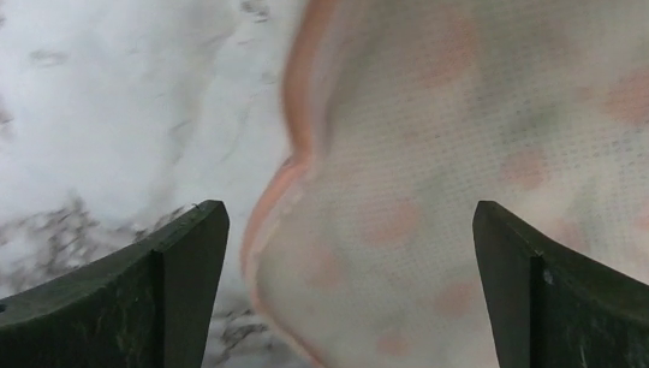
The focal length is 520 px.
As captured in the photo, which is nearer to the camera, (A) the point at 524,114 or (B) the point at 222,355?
(A) the point at 524,114

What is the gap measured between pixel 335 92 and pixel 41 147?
12.6 centimetres

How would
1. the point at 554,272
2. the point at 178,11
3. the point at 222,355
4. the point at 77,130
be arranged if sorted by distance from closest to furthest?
the point at 554,272 → the point at 178,11 → the point at 77,130 → the point at 222,355

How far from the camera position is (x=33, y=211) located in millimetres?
249

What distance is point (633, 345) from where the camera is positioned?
2.35 inches

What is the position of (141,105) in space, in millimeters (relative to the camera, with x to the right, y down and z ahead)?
(-65, -28, 190)

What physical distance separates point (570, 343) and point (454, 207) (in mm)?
121

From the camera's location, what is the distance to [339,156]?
0.626 feet

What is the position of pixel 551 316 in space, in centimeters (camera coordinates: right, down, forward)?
(3.9, 2.3, 8.7)

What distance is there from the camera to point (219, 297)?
276mm

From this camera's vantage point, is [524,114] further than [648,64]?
Yes

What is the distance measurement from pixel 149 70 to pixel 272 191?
6.5 centimetres

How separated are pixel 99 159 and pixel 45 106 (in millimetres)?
28

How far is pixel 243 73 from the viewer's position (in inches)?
6.79

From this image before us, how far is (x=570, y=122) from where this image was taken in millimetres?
161

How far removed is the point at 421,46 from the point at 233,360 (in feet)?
0.790

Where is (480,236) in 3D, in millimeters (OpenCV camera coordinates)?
(44, 15, 145)

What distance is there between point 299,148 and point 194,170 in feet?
0.152

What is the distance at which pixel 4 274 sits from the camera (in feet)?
0.975

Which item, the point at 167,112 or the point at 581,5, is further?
the point at 167,112

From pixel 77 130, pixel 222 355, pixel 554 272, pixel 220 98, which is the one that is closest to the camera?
pixel 554 272

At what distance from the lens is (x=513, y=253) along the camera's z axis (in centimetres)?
10.9

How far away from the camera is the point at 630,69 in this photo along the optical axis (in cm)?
14.4
